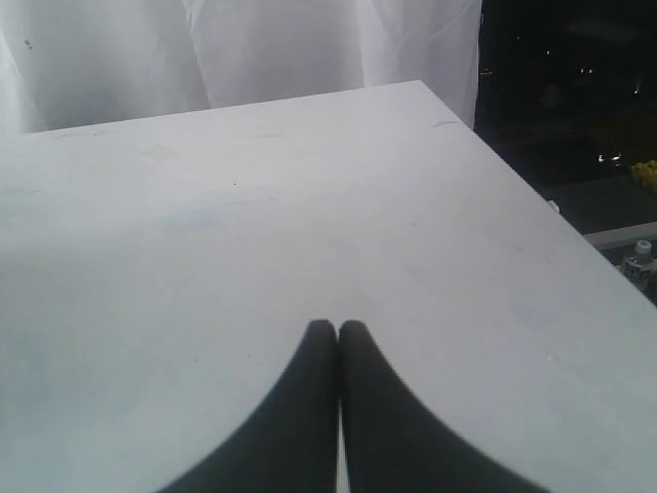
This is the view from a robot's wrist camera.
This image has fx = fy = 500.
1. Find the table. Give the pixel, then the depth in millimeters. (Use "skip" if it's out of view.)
x=257, y=235, 439 millimetres
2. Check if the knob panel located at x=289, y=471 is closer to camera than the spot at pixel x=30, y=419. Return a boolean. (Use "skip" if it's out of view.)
skip
